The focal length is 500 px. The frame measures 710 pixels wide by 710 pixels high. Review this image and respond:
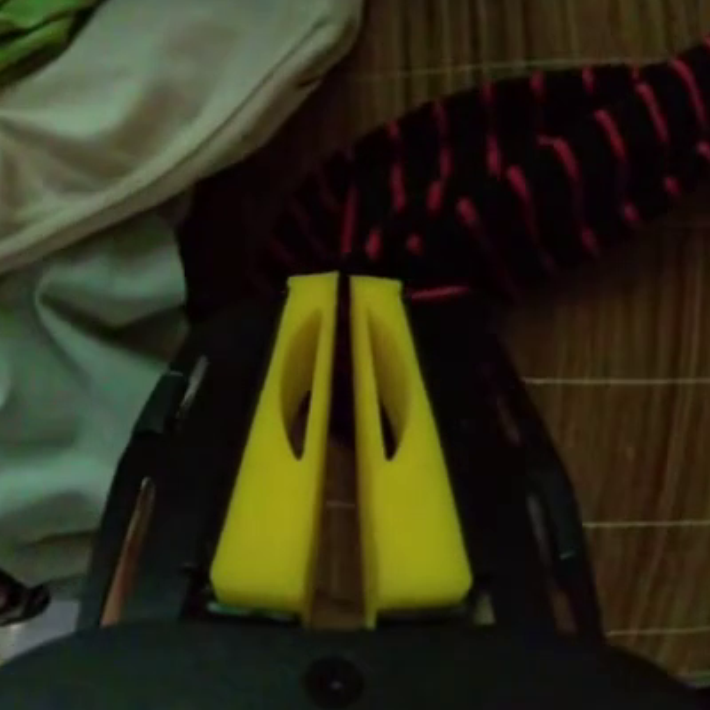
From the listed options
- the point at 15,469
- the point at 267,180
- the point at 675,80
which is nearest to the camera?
the point at 675,80

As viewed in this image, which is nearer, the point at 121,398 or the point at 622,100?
the point at 622,100

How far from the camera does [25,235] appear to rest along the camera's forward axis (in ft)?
0.57

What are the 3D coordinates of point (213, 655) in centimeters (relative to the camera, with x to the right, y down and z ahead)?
(-1.6, 3.6, 5.2)

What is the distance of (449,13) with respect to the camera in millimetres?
216

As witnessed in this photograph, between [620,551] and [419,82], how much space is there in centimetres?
27.9

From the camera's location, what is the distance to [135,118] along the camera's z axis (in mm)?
183

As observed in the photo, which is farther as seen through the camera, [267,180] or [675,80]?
[267,180]

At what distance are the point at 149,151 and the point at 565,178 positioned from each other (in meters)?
0.18

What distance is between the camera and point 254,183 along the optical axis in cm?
26.5

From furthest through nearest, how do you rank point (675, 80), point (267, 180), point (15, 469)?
1. point (267, 180)
2. point (15, 469)
3. point (675, 80)

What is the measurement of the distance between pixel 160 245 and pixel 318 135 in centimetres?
10.3

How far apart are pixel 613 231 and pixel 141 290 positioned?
0.22 meters

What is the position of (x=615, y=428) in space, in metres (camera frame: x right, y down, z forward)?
(0.135, 0.041, 0.242)

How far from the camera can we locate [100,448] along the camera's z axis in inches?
9.06

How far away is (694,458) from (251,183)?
0.29 meters

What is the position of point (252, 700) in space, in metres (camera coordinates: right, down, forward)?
(-0.011, 0.039, 0.049)

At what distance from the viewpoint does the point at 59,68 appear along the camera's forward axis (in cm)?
17.6

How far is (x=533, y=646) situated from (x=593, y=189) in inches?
7.68

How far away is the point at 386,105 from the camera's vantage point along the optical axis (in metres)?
0.24

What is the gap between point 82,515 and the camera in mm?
235

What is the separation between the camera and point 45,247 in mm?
182
